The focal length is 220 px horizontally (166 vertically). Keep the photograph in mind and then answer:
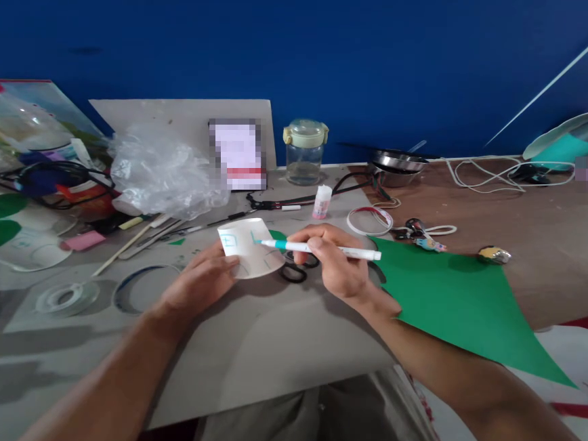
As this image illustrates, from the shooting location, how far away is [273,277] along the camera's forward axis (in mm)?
328

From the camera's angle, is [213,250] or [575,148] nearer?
[213,250]

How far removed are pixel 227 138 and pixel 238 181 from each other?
0.099 meters

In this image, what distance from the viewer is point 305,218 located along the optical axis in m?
0.405

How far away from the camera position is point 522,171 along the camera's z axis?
512 millimetres

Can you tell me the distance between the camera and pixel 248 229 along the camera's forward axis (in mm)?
240

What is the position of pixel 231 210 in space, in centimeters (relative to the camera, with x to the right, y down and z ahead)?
(-11.6, -2.6, 42.0)

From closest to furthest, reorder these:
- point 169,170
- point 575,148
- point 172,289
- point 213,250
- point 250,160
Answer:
point 172,289, point 213,250, point 169,170, point 250,160, point 575,148

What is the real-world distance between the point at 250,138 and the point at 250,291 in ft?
1.172

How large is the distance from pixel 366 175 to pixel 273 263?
380mm

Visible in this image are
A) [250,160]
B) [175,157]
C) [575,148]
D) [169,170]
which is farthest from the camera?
[575,148]

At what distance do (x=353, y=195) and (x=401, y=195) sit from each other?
0.112 meters

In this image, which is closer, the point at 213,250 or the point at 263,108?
the point at 213,250

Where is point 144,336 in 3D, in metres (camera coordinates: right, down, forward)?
(-0.147, 0.155, 0.235)

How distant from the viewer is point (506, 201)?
1.484ft

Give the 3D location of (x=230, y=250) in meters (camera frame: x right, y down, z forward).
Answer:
(-0.069, 0.044, 0.247)

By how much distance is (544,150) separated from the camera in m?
0.539

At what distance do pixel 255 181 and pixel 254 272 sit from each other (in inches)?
10.05

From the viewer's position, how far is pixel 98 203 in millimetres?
376

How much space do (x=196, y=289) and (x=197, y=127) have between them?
341 mm

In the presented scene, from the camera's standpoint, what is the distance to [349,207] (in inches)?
16.69

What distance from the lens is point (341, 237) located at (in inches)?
8.18
